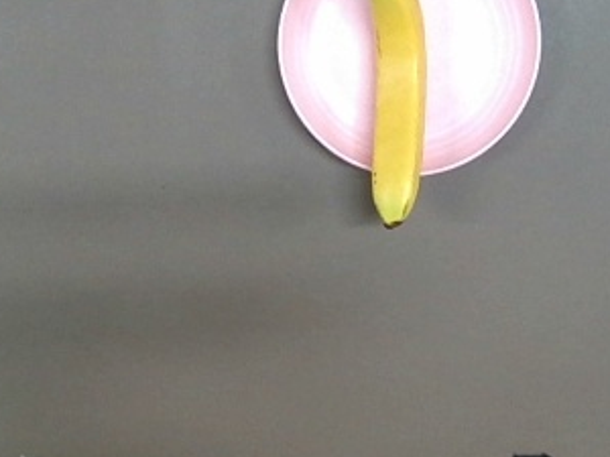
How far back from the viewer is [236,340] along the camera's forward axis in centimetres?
65.6

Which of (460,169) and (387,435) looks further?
(387,435)

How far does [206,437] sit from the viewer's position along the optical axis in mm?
674

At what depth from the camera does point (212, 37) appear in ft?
1.986

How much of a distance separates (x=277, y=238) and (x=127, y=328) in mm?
146

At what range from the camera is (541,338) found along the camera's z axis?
0.643 metres

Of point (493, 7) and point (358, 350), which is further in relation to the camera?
point (358, 350)

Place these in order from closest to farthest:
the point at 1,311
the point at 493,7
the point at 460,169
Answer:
the point at 493,7 → the point at 460,169 → the point at 1,311

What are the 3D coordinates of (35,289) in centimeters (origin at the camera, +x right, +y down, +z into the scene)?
(-22.0, 4.9, 65.4)

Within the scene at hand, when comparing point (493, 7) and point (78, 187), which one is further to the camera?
point (78, 187)

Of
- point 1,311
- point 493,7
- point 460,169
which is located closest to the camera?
point 493,7

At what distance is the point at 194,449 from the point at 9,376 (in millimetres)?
166

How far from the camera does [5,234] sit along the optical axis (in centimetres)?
64.6

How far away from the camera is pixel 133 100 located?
618 mm

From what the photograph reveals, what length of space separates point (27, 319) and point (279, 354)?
0.688 ft

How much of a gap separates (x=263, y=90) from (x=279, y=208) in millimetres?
94

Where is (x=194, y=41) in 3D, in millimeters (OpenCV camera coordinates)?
(-86, -145, 607)

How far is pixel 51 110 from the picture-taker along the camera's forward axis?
2.044ft

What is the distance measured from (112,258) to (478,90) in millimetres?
321

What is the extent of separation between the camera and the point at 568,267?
630 millimetres

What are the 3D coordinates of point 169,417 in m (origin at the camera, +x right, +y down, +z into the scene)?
(-0.113, 0.158, 0.672)

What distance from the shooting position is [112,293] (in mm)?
652

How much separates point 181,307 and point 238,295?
4.8cm
